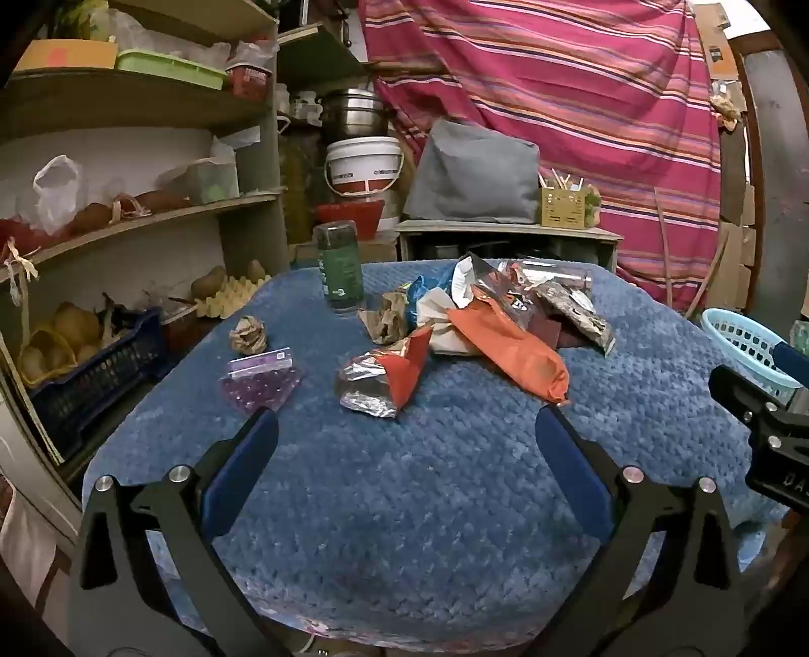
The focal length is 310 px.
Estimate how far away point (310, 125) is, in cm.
106.4
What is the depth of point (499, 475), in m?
0.17
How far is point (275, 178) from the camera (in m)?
0.80
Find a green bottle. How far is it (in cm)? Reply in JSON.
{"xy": [340, 268], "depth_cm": 39.2}
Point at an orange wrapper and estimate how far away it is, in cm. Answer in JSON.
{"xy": [511, 349], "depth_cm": 26.8}
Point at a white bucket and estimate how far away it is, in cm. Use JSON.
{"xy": [362, 167], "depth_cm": 102.5}
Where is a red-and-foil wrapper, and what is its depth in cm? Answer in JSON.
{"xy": [385, 379], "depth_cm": 21.5}
